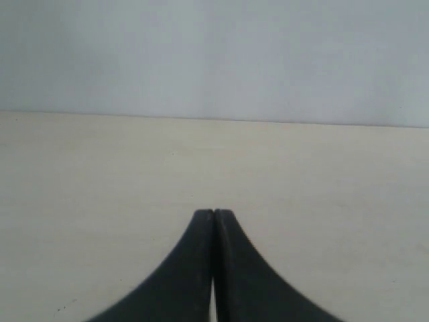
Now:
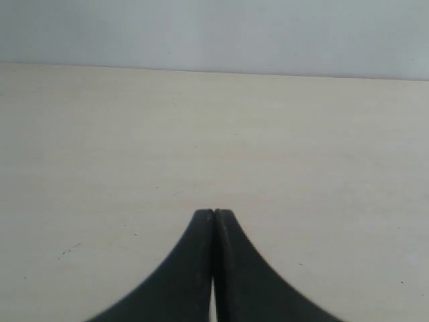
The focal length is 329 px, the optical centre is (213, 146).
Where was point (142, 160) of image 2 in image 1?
[139, 211]
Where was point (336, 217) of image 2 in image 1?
[332, 272]
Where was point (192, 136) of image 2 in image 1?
[189, 186]
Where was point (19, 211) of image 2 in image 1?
[16, 266]
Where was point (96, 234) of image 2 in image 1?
[91, 291]
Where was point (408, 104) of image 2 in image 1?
[399, 152]
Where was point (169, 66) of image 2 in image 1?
[167, 115]
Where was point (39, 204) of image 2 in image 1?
[35, 258]
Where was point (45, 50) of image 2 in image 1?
[49, 100]
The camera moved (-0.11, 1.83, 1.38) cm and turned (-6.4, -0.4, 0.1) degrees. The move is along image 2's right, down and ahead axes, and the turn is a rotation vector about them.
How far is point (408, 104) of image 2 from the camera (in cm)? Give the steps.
In image 1: (399, 152)
Lens distortion: small
Without the rotation = (399, 152) rotated by (6.4, 0.4, -0.1) degrees = (403, 115)
Shift in y = 115 - 104 = 11 px
Pixels from centre = 115 - 146 = -31 px
Depth = (focal length * move down - pixels from centre * move ahead) / shift = (329 * 1.83 - (-31) * 1.38) / 11 = (602.07 - (-42.78)) / 11 = 644.85 / 11 = 58.6 cm
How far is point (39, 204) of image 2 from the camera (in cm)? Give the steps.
In image 1: (35, 258)
Lens distortion: small
Without the rotation = (35, 258) rotated by (6.4, 0.4, -0.1) degrees = (44, 218)
Shift in y = 218 - 204 = 14 px
Pixels from centre = 218 - 146 = 72 px
Depth = (focal length * move down - pixels from centre * move ahead) / shift = (329 * 1.83 - 72 * 1.38) / 14 = (602.07 - 99.36) / 14 = 502.71 / 14 = 35.9 cm
